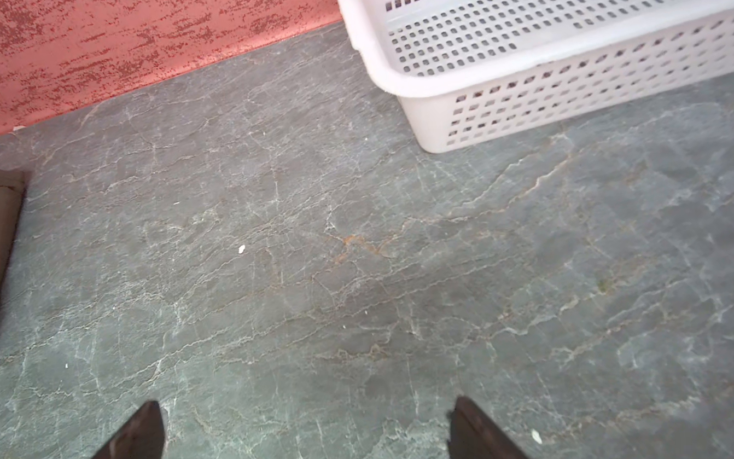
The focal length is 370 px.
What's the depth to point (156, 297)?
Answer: Roughly 294mm.
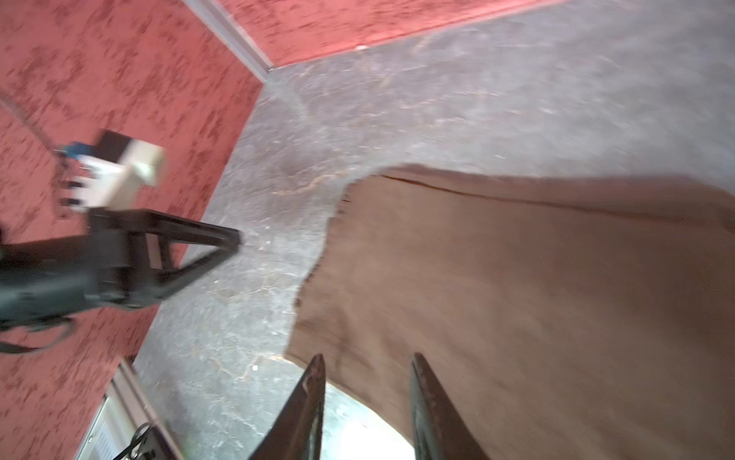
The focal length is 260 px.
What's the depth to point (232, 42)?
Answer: Roughly 636mm.
